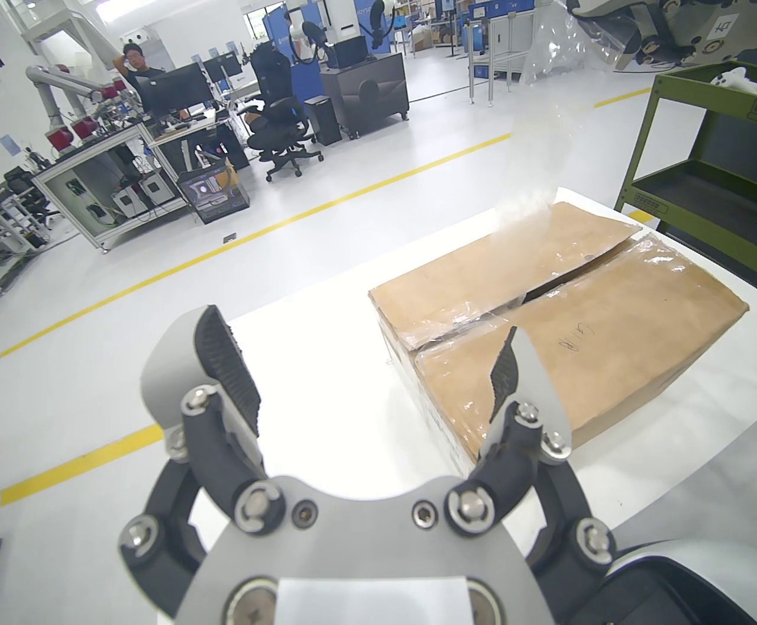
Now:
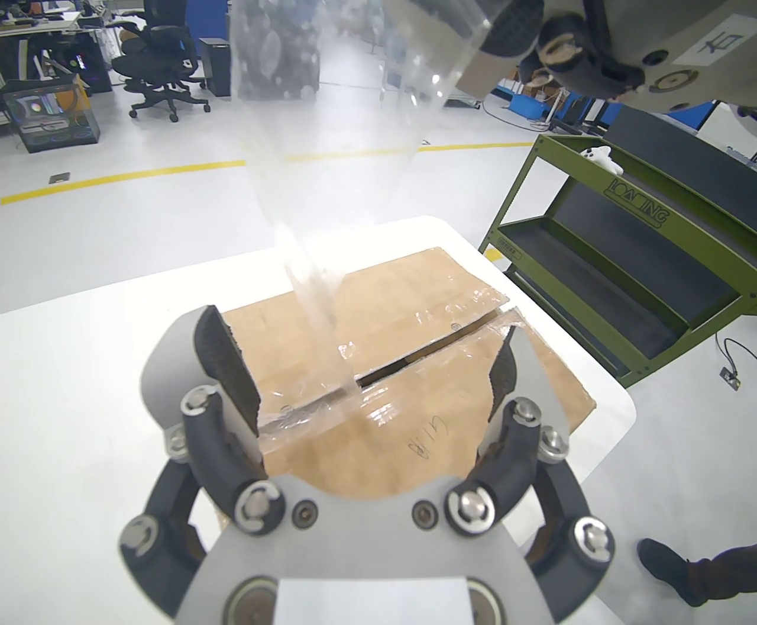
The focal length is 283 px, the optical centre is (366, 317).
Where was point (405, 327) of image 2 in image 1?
[540, 265]
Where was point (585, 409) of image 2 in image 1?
[737, 311]
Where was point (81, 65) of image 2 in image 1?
[225, 150]
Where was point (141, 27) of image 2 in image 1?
[261, 107]
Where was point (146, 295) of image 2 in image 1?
[323, 292]
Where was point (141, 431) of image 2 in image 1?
[339, 377]
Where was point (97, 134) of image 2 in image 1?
[248, 200]
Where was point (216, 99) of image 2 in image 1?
[326, 147]
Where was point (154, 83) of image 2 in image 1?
[279, 150]
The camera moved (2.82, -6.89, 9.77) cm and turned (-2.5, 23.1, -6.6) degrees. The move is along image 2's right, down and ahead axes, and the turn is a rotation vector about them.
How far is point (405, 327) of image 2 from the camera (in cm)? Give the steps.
Same point in image 1: (540, 265)
Lens distortion: small
Without the rotation = (540, 265) rotated by (2.5, -23.1, 6.6) degrees = (414, 272)
Disparity in y = 272 - 327 = -55 px
Pixels from centre = 272 - 317 = -45 px
Depth = (focal length × move down - pixels from centre × move ahead) / disparity = (283 × (-6.89) - (-45) × 9.77) / (-55) = (-1949.87 - (-439.65)) / (-55) = -1510.22 / (-55) = 27.5 cm
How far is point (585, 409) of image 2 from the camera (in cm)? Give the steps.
Same point in image 1: (737, 311)
Lens distortion: too large to triangulate
Depth ≈ 23.8 cm
